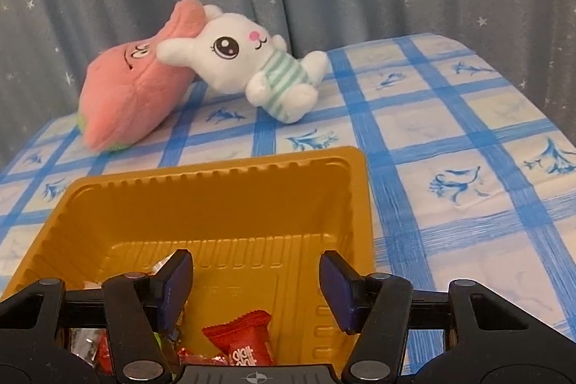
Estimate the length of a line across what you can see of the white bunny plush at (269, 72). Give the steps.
Physical size ≈ 15.6 cm
Edges: (192, 37), (318, 95)
Size in the image = √((318 − 192)² + (95 − 37)²) = 139 px
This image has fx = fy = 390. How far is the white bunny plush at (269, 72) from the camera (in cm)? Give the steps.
Distance = focal length × physical size / size in the image = 390 × 15.6 / 139 = 43.8 cm
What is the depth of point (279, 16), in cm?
63.5
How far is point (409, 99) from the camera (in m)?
0.443
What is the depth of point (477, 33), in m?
0.639
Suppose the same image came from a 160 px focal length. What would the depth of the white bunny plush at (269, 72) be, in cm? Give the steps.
Distance = focal length × physical size / size in the image = 160 × 15.6 / 139 = 18.0 cm
